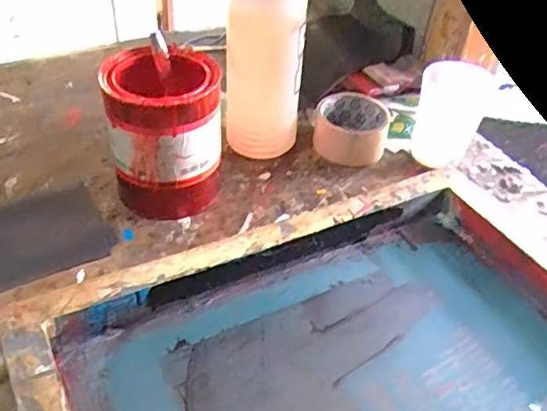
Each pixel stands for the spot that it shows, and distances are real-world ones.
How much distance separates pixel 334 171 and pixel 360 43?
34.9 centimetres

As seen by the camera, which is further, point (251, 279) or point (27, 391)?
point (251, 279)

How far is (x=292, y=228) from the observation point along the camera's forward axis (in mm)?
506

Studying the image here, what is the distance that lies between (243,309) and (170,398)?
9.7 centimetres

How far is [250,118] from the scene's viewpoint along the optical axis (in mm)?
646

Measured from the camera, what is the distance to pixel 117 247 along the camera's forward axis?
0.541 meters

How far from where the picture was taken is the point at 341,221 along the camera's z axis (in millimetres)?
525

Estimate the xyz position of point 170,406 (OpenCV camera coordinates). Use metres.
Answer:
(-0.074, 0.145, 0.407)

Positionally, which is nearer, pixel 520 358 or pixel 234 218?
pixel 520 358

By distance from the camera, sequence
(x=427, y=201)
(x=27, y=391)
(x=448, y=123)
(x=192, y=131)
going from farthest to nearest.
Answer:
(x=448, y=123)
(x=427, y=201)
(x=192, y=131)
(x=27, y=391)

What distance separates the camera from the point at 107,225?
584mm

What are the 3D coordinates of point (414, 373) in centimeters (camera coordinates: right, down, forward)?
(11.0, 13.2, 44.2)

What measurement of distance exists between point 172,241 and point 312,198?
0.515 feet

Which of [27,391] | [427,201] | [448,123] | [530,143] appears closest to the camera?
[27,391]

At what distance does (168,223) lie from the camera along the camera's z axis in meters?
0.573

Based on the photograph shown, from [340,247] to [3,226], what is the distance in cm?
33.3

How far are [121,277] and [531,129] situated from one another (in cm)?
90.5

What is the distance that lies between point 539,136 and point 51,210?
89.9cm

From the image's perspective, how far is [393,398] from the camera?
42.3 centimetres

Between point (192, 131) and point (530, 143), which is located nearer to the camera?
point (192, 131)

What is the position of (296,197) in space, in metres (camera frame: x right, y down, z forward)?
(0.025, -0.009, 0.607)

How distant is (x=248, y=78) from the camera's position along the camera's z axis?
0.620m

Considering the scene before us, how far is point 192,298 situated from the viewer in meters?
0.469
